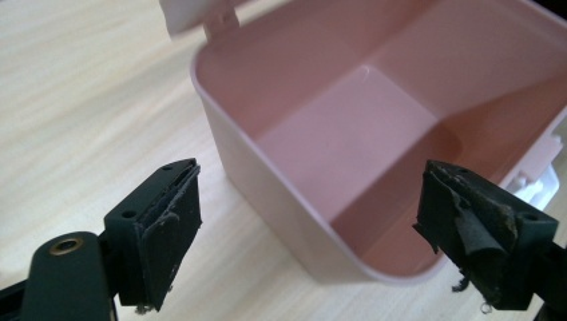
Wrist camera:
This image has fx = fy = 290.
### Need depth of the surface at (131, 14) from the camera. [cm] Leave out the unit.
34.3

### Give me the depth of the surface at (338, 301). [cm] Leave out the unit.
22.5

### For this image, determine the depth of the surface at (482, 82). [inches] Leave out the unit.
9.9

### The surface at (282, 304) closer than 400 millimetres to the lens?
yep

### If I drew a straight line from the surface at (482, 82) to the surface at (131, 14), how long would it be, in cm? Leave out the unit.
38.2

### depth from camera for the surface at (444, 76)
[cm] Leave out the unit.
27.6

